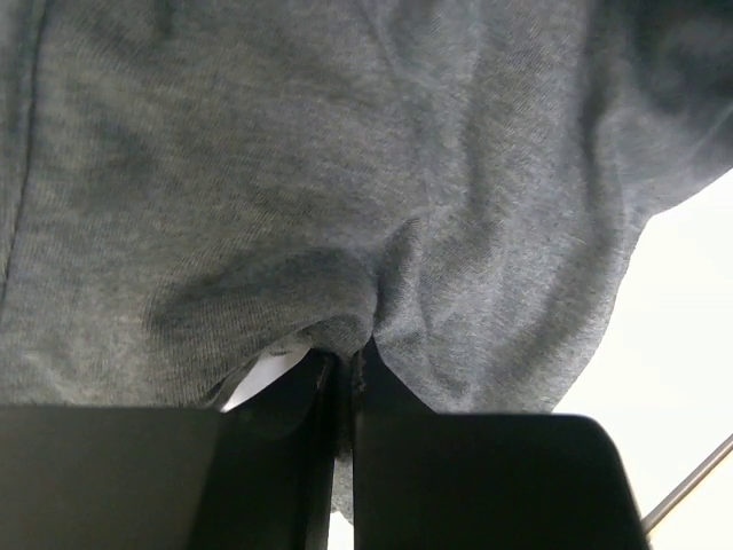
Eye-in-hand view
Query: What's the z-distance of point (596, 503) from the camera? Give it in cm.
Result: About 3.0 centimetres.
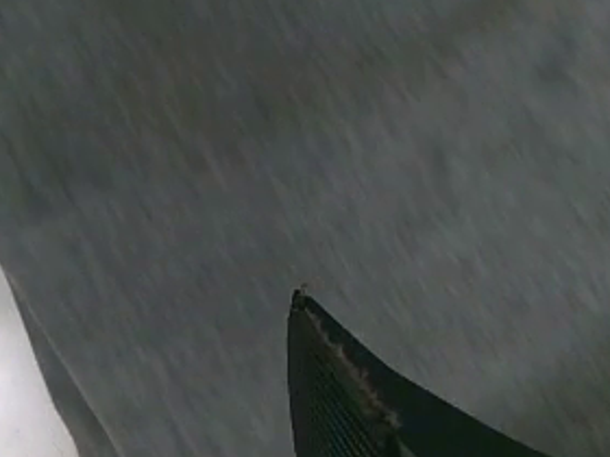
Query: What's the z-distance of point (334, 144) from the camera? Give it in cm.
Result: About 21.3 centimetres.
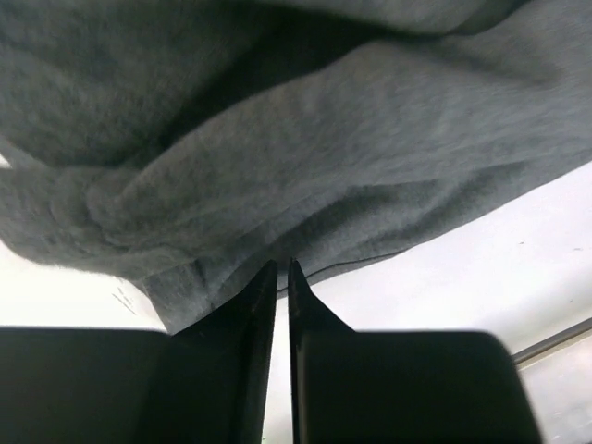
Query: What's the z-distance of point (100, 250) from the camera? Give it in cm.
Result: About 7.7 centimetres.
